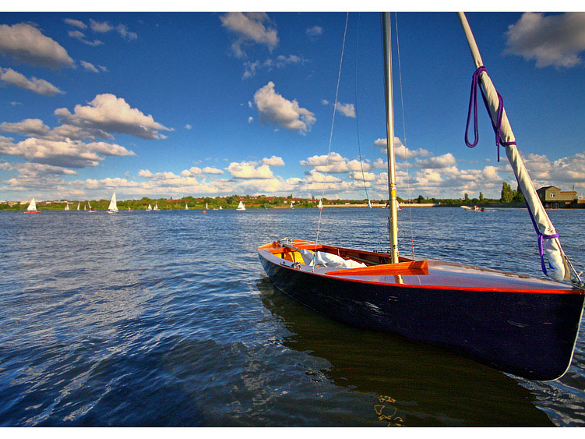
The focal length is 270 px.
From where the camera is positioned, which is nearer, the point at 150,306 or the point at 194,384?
the point at 194,384

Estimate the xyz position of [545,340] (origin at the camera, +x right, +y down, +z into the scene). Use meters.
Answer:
(4.14, 1.98, 4.39)

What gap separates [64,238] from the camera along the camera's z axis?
30853 mm

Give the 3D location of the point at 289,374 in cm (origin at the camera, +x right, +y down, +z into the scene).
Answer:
(-6, 318, 549)

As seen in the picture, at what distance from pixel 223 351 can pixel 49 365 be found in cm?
369

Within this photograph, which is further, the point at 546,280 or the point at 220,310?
the point at 220,310

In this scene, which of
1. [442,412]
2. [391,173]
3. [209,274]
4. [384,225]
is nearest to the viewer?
[442,412]

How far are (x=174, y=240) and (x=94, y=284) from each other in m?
17.3

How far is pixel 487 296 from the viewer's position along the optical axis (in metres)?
4.64

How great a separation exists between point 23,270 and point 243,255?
12330 millimetres

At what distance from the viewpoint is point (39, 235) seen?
1374 inches

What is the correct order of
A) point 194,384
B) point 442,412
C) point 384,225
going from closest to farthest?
point 442,412, point 194,384, point 384,225

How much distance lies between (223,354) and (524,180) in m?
7.05

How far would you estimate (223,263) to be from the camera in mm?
16897

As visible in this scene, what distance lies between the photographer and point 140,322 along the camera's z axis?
8068mm

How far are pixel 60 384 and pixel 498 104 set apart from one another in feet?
32.3

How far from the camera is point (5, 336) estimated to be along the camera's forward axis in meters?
7.20

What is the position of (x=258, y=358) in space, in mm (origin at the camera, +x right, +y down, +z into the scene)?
(-783, 3179, 6131)

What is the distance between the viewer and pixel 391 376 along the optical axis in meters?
5.28

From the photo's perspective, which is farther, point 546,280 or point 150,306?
point 150,306

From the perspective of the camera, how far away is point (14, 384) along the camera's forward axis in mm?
5211

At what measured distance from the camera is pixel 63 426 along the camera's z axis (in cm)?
418

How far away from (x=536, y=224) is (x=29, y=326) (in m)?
12.6
